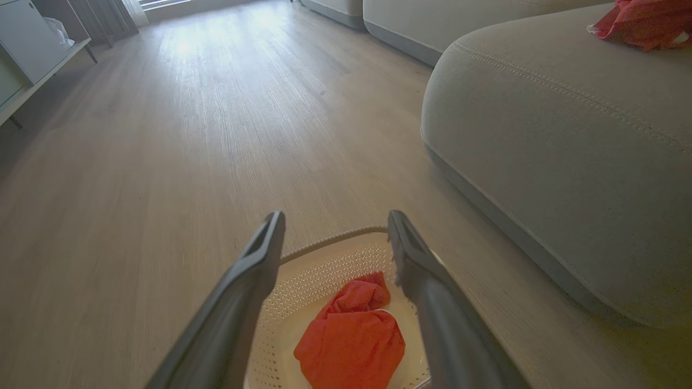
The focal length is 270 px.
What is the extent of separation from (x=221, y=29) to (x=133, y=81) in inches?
35.36

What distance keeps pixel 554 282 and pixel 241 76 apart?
4.720ft

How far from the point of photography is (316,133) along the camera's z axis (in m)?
0.90

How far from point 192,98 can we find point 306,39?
2.685 feet

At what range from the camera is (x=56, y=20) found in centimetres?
136.0

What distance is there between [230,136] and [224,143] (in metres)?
0.04

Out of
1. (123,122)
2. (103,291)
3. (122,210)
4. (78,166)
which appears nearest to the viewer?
(103,291)

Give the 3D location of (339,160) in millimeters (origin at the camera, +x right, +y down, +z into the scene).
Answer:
(-13, -78, 797)

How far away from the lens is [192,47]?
1763 mm

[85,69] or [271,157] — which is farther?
[85,69]

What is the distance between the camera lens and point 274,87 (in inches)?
47.07

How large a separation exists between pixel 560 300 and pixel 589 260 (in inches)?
6.41

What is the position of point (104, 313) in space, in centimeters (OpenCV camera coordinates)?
(-50.0, 26.5, 52.9)

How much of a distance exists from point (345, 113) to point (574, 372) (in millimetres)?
892

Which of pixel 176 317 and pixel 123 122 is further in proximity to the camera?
pixel 123 122

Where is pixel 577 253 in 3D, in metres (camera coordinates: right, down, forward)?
(0.339, 0.097, 0.372)

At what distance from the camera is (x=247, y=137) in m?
0.93

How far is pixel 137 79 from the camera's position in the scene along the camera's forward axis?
1446mm

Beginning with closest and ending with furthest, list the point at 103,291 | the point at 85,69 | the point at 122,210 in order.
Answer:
the point at 103,291
the point at 122,210
the point at 85,69

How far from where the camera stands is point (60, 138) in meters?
1.06

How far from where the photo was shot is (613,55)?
0.35 meters

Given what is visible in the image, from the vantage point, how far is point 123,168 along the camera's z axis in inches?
34.19
